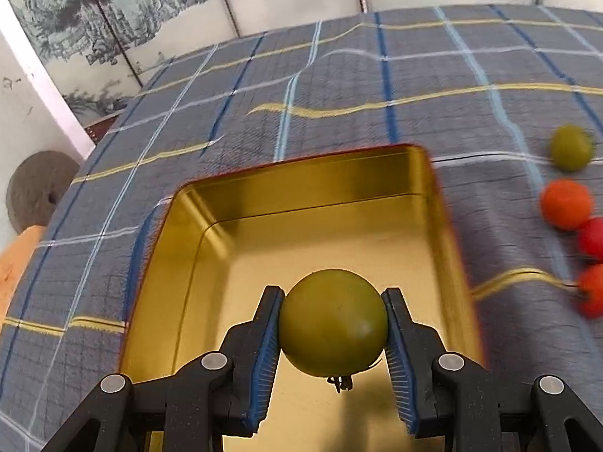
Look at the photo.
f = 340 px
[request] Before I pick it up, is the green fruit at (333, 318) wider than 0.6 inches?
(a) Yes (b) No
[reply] (a) Yes
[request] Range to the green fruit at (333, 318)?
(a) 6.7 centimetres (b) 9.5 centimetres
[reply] (b) 9.5 centimetres
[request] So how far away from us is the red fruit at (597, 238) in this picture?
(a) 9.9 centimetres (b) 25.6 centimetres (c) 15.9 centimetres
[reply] (c) 15.9 centimetres
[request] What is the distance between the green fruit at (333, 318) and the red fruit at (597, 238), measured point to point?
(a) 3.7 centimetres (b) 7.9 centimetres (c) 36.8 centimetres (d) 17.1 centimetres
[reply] (d) 17.1 centimetres
